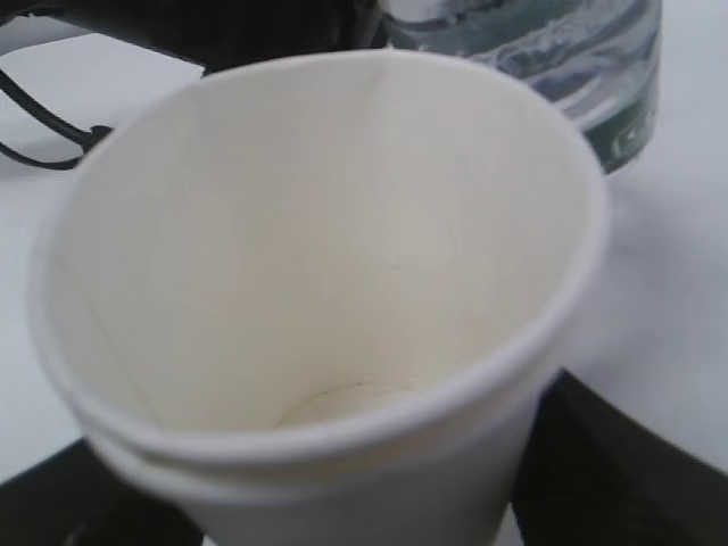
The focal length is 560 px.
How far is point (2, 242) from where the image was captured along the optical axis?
29.9 centimetres

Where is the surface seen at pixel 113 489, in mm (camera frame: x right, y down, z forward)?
(-30, 28, 66)

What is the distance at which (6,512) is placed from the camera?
61 mm

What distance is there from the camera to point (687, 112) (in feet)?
1.043

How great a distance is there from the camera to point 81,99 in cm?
45.7

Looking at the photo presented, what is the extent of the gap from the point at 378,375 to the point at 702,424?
0.098m

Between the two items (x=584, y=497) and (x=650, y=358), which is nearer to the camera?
(x=584, y=497)

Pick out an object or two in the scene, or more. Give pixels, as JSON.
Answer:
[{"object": "black cable", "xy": [48, 117]}, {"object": "bottle", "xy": [547, 56]}, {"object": "cup", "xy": [319, 261]}]

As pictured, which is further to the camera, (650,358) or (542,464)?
(650,358)

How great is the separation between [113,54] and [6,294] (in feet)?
1.192

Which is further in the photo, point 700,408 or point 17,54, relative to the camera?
point 17,54

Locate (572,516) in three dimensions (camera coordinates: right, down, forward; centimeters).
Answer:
(2.9, 3.8, 8.0)

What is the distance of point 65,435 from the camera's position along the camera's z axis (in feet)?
0.634

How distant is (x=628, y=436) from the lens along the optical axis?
0.073 meters

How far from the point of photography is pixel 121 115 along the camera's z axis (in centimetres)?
41.6

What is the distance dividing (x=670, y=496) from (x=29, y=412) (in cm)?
21.3

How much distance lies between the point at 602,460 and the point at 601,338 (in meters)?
0.136

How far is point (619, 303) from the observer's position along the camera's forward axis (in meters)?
0.209
